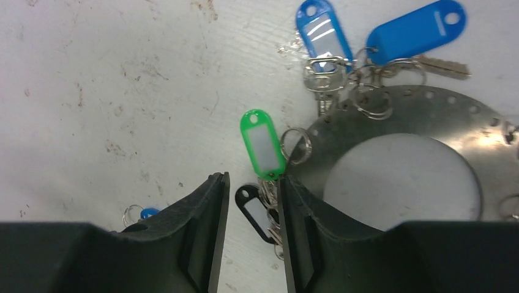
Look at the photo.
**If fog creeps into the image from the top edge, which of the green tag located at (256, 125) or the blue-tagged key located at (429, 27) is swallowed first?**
The blue-tagged key.

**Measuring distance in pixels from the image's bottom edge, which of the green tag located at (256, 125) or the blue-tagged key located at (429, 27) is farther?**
The blue-tagged key.

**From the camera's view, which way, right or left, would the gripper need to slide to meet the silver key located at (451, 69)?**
Right.

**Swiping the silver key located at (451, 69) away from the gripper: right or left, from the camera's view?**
Right.

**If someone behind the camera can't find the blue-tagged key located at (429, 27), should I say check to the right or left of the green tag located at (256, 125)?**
Right.

